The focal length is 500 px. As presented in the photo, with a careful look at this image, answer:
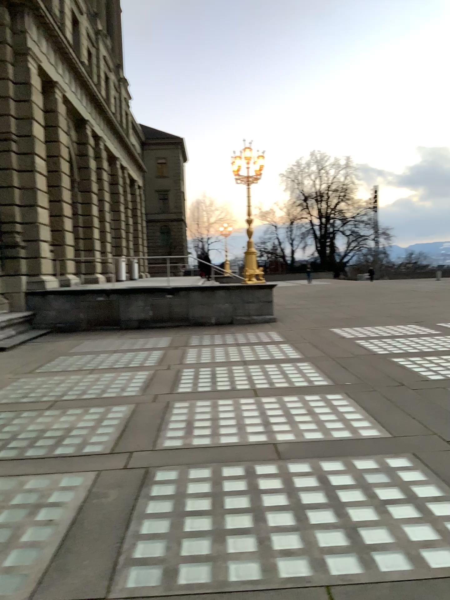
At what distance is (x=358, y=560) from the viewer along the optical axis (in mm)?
2746

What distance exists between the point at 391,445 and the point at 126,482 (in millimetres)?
2279

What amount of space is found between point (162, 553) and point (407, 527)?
150 cm

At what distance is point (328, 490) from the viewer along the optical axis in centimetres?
360

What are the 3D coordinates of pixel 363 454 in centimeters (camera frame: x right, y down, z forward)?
(117, 136, 421)

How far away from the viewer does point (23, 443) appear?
16.1 ft

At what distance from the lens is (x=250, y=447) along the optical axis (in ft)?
14.8

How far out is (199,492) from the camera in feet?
11.9

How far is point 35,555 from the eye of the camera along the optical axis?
9.57 ft

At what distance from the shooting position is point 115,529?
10.4 ft

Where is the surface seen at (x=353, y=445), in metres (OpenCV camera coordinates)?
(1.14, 1.34, 4.42)

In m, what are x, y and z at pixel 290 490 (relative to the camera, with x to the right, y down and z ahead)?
(0.48, 1.42, 3.61)

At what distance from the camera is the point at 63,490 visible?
12.4ft

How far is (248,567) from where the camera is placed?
2.71m
